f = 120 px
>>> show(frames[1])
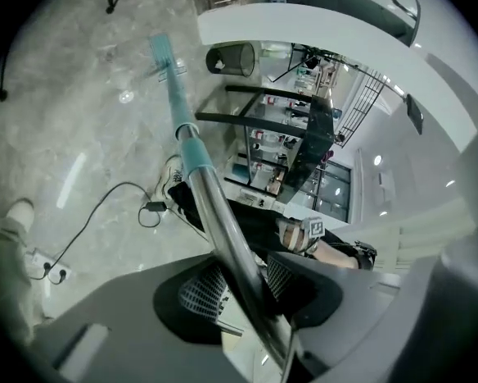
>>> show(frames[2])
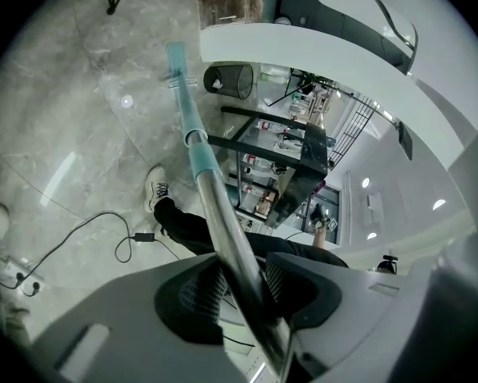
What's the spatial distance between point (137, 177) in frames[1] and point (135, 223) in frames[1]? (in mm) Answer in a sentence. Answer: A straight line from point (137, 177) in frames[1] to point (135, 223) in frames[1] would be 280 mm long.
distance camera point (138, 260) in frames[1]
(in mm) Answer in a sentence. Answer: The distance between the lens and point (138, 260) in frames[1] is 673 mm.
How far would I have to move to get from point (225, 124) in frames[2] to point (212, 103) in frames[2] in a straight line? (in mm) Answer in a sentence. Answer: Measured in 3D, the distance from point (225, 124) in frames[2] to point (212, 103) in frames[2] is 290 mm.
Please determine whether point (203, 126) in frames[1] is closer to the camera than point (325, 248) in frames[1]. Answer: no
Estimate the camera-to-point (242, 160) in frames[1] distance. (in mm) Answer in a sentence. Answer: The depth of point (242, 160) in frames[1] is 1805 mm.
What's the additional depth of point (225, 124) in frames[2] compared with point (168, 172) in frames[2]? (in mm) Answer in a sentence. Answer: Depth-wise, point (225, 124) in frames[2] exceeds point (168, 172) in frames[2] by 366 mm.
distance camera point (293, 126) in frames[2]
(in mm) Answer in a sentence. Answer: Point (293, 126) in frames[2] has a depth from the camera of 813 mm.
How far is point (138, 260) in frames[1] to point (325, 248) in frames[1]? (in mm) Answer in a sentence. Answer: Point (138, 260) in frames[1] and point (325, 248) in frames[1] sit about 1118 mm from each other.
